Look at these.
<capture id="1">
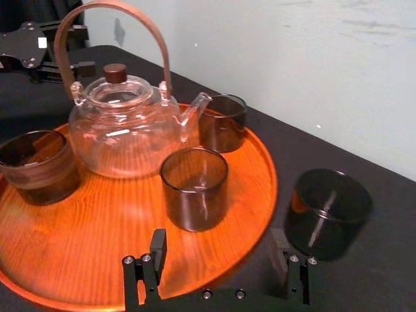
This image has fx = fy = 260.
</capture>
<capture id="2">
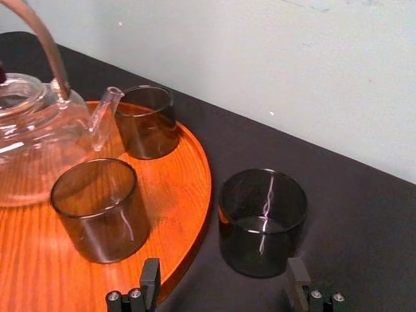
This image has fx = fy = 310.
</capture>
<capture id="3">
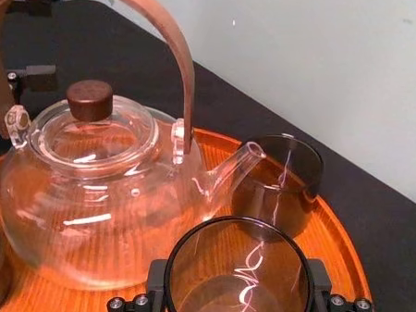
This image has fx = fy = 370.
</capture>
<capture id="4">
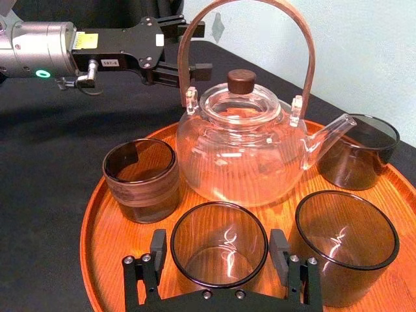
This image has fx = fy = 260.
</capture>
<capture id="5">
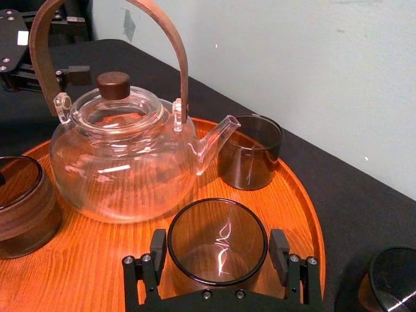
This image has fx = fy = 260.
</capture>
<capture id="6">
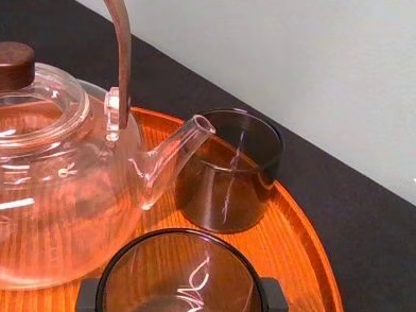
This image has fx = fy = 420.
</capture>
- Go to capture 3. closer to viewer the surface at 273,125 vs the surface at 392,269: the surface at 392,269
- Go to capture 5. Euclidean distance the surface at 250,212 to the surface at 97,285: 13.2cm
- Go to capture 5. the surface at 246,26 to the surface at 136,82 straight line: 24.5cm
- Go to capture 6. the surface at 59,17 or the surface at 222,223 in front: the surface at 222,223
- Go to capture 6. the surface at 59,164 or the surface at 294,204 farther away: the surface at 294,204
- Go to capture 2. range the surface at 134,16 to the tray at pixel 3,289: 41.8cm
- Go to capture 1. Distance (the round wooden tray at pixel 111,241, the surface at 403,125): 36.9cm
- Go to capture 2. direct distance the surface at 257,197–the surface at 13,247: 21.6cm
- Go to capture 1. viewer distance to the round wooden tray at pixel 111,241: 24.9cm
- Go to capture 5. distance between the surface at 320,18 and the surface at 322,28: 1.2cm
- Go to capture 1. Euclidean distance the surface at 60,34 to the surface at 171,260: 24.7cm
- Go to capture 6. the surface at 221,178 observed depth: 25.9cm
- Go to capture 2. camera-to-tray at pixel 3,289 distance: 23.8cm
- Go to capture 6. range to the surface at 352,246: 30.0cm
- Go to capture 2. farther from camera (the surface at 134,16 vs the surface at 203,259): the surface at 134,16
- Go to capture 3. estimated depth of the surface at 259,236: 18.6cm
